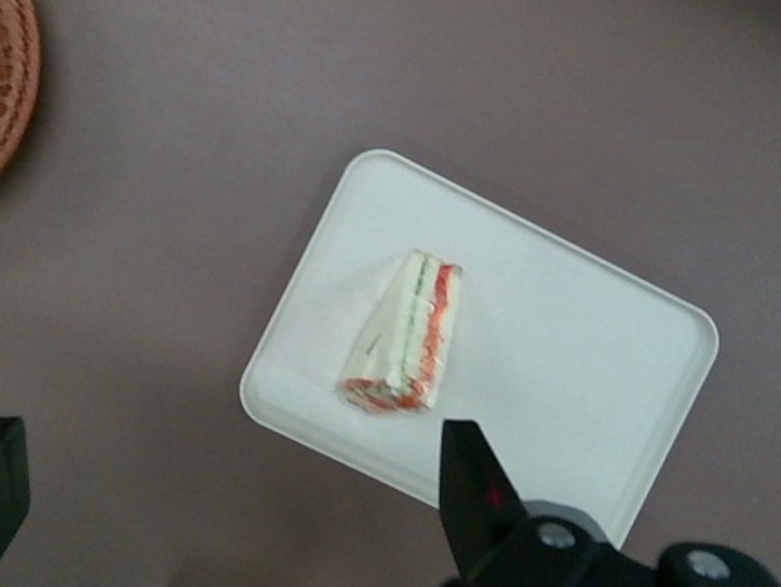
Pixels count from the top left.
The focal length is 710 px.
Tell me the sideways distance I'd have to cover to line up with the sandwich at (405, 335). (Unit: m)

0.103 meters to the right

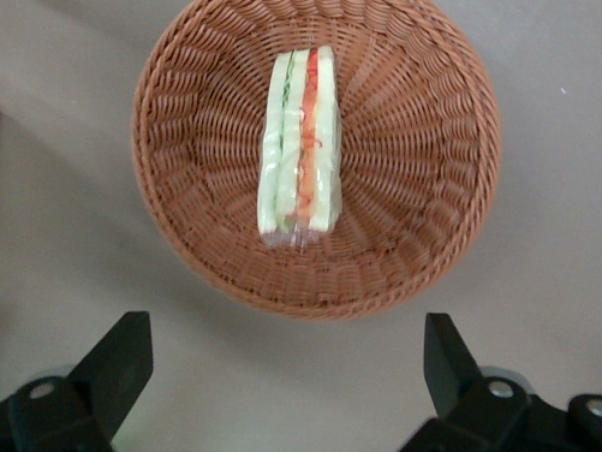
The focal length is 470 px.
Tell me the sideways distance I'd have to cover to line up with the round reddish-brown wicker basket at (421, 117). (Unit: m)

0.093 meters to the right

